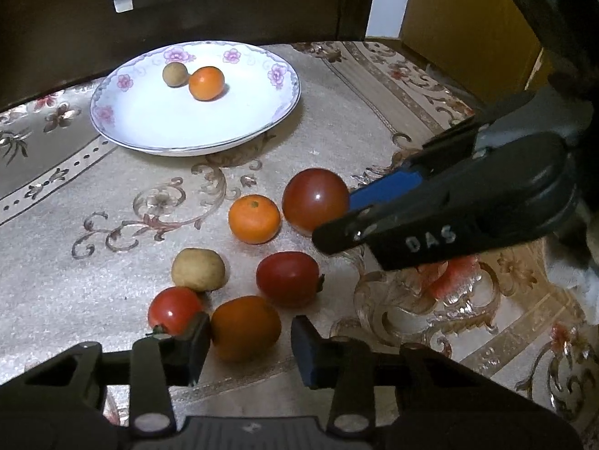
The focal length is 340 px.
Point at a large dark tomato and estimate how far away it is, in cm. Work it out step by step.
Location: (287, 277)
Edge pixels: (256, 279), (323, 279)
Span in the image = 323 - 256 = 67 px
Physical span ~ 3.7 cm
Distance = focal length * physical span / span in the image = 340 * 3.7 / 67 = 18.8 cm
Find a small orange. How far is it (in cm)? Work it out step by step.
Location: (254, 217)
Edge pixels: (228, 219), (281, 219)
Span in the image = 281 - 228 = 53 px
Physical span ~ 3.1 cm
Distance = focal length * physical span / span in the image = 340 * 3.1 / 53 = 19.9 cm
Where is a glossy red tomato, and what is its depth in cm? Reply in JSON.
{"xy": [173, 308], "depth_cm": 16.0}
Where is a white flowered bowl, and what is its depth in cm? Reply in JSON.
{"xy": [137, 112], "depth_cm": 27.7}
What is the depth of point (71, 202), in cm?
22.9
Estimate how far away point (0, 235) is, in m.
0.209
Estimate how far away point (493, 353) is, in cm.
16.4
